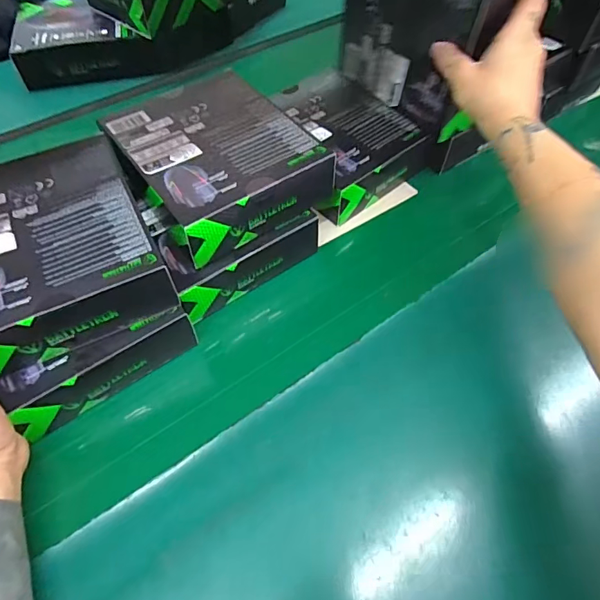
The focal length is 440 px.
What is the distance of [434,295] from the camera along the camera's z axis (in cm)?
44.1

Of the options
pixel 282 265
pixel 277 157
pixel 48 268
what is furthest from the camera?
pixel 282 265

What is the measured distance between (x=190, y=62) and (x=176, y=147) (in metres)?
0.34

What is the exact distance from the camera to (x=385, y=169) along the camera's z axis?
0.49m

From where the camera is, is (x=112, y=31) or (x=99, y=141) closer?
(x=99, y=141)

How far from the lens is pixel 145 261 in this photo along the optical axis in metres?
0.34

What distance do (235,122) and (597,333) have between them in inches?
13.83

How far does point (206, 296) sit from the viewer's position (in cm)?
41.1

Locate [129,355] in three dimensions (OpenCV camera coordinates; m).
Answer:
(-0.140, 0.046, 0.366)

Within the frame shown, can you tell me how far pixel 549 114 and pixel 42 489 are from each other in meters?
0.70

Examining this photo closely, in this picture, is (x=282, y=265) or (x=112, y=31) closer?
(x=282, y=265)

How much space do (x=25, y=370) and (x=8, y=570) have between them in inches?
5.30

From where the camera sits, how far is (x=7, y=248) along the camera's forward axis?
0.35 m

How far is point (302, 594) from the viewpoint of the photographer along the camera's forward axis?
408mm

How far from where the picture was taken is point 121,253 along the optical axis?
1.124 ft

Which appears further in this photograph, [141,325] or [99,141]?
[99,141]

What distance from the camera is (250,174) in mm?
390

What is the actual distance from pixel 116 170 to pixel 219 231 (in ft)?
0.36

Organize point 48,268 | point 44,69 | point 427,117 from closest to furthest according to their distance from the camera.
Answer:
point 48,268 → point 427,117 → point 44,69

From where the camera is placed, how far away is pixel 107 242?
1.143 feet

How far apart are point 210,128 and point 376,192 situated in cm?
19.8

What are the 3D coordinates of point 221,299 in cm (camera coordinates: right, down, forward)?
(-7.5, 0.0, 42.2)

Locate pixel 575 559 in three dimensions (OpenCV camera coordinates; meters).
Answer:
(0.228, 0.215, 0.368)
